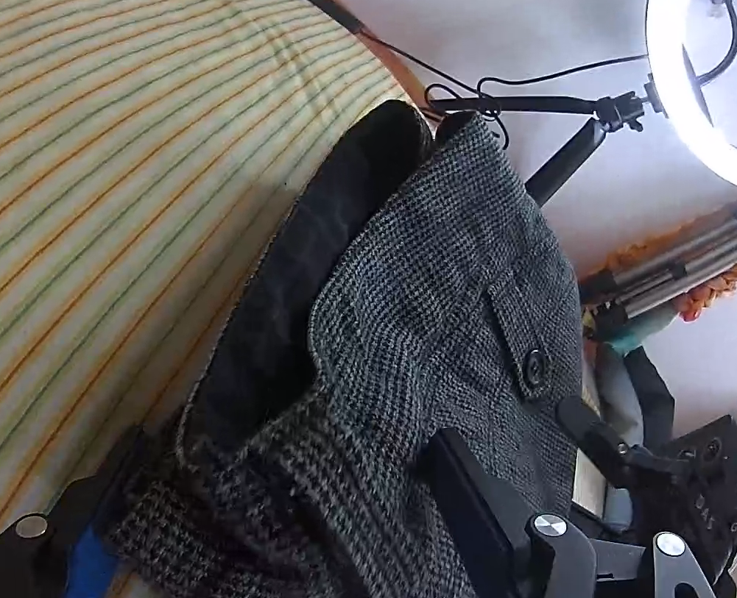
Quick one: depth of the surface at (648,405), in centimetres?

47.0 cm.

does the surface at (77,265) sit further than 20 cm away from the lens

No.

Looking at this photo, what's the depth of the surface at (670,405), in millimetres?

449 mm.

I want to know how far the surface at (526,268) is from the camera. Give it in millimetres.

213 mm.

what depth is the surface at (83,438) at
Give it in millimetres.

94 mm.

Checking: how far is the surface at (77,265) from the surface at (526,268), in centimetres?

19.0 cm.

